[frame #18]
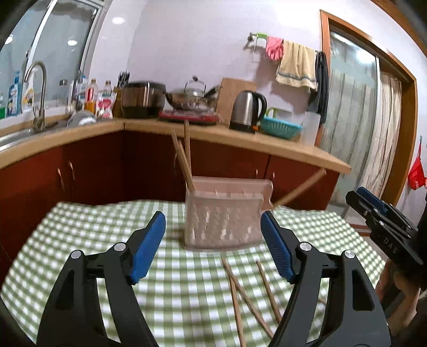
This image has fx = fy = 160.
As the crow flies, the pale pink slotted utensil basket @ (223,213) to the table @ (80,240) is 32.6 centimetres.
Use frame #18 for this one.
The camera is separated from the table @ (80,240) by 25.3 centimetres.
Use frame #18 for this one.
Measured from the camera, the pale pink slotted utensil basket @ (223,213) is 28.7 centimetres away.
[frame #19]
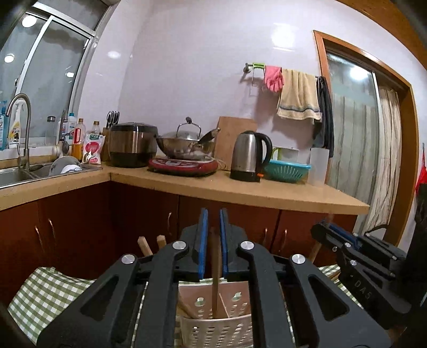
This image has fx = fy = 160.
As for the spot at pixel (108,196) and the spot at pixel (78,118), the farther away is the spot at pixel (78,118).
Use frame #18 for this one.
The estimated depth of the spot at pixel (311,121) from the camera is 84.5 centimetres.
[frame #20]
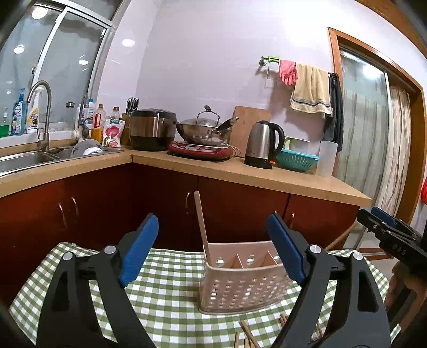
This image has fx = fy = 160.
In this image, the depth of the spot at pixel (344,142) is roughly 113.9 centimetres.
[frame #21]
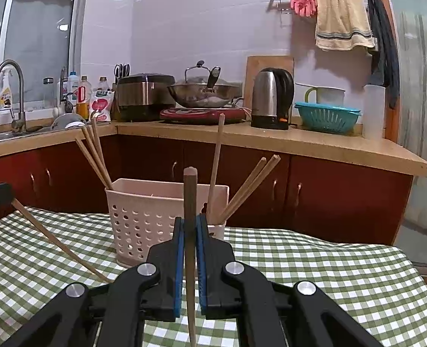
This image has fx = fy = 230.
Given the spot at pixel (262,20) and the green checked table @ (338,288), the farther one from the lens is the spot at pixel (262,20).
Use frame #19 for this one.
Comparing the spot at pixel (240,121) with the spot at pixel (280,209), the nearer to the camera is the spot at pixel (280,209).
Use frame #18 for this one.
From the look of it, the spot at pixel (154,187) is 81.7 centimetres from the camera.
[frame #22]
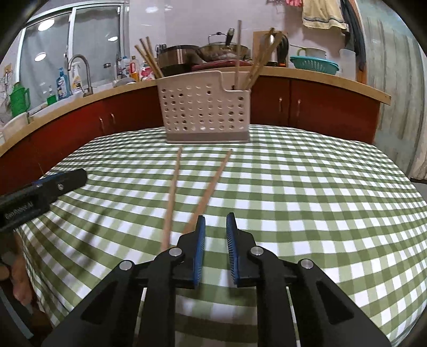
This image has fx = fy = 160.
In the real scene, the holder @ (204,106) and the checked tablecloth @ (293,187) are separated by 21.1 centimetres, point to point.
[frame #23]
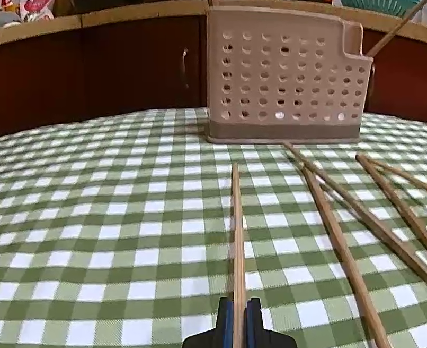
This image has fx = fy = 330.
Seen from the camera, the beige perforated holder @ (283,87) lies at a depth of 32.7 centimetres.
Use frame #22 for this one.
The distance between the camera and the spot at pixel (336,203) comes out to 16.0 centimetres.
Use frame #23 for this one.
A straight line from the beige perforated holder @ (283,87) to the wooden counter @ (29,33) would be 63.5 centimetres long.
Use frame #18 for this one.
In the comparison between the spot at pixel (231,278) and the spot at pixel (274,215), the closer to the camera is the spot at pixel (231,278).
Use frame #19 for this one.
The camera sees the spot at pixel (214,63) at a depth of 103.6 centimetres.
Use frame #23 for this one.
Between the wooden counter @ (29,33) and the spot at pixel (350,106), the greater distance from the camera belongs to the wooden counter @ (29,33).
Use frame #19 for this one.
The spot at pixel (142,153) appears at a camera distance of 80.1 centimetres.
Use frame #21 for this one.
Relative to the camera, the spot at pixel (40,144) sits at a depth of 62.3 centimetres.
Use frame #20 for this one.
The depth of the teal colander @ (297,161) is 80.4 centimetres.
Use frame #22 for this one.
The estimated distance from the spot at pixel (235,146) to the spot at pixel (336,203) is 20.6 centimetres.
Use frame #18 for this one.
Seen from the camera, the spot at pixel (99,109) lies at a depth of 80.8 centimetres.
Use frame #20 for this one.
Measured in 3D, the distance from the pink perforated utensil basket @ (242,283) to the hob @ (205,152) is 60.2 centimetres.
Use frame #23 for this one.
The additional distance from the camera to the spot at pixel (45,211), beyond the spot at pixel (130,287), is 7.2 centimetres.
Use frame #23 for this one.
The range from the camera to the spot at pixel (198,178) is 28.1 centimetres.
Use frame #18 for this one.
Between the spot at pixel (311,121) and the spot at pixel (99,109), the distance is 132.8 centimetres.
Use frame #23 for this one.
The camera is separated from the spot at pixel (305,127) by 35.0 centimetres.
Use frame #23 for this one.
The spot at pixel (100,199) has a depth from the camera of 25.2 centimetres.
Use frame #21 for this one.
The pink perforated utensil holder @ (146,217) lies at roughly 32.3 centimetres from the camera.
